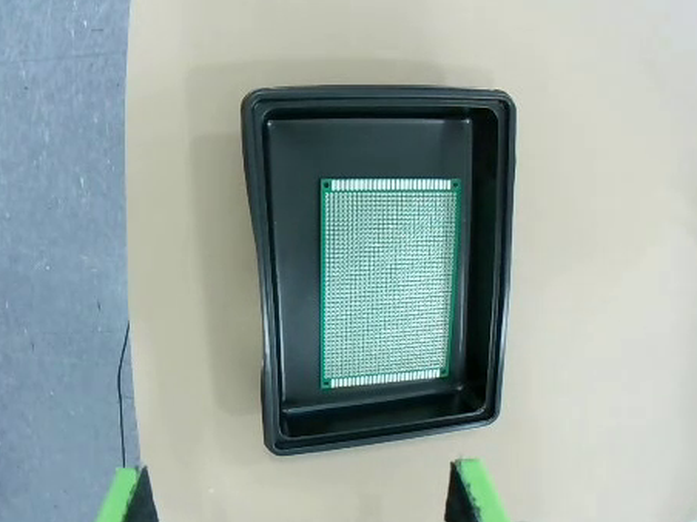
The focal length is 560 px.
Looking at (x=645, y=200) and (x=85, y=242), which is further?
(x=85, y=242)

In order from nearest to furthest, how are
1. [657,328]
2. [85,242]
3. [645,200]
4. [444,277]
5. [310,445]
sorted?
[310,445] < [444,277] < [645,200] < [657,328] < [85,242]

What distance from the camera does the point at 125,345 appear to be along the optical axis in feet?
3.634

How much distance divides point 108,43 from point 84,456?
914 mm

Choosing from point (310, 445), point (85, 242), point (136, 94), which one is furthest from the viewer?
point (85, 242)

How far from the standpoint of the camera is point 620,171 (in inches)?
13.38

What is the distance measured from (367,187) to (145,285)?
12.8 cm

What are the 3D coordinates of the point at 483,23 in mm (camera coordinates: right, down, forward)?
(79, -137, 296)

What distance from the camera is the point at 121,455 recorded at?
1154 millimetres

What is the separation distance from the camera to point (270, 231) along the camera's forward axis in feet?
0.864

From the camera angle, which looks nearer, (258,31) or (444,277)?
(258,31)

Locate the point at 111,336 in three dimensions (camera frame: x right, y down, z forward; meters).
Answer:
(-0.499, 0.156, 1.096)

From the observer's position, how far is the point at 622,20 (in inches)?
12.54

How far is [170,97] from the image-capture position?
262 millimetres

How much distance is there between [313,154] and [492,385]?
16.5cm

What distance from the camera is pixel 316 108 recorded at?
259 mm

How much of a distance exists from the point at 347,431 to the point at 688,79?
0.343m

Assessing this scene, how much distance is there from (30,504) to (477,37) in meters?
1.391

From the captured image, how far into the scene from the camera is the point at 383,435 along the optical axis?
0.301m

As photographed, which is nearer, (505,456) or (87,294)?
(505,456)

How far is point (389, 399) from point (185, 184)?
0.553ft

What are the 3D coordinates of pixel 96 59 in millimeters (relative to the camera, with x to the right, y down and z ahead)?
(-485, -407, 970)

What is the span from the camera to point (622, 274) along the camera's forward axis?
358 millimetres
